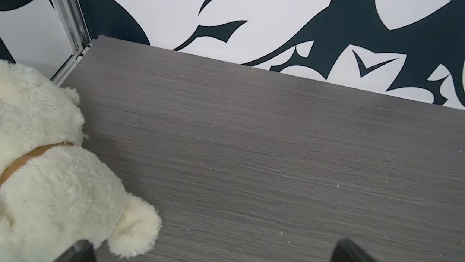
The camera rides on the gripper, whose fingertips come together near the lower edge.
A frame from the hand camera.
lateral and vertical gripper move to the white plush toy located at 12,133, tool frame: left 7.9 inches, down 1.7 inches
